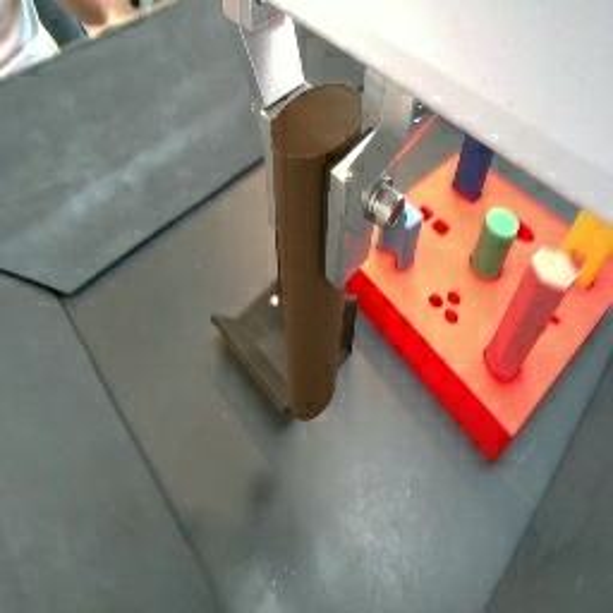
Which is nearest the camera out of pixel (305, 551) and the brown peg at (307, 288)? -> brown peg at (307, 288)
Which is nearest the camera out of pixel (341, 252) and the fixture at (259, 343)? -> pixel (341, 252)
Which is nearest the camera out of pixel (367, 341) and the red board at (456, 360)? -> red board at (456, 360)
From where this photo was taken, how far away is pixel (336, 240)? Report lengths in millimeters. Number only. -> 123
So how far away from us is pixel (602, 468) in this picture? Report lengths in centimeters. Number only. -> 32.9
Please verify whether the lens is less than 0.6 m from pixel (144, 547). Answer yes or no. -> yes
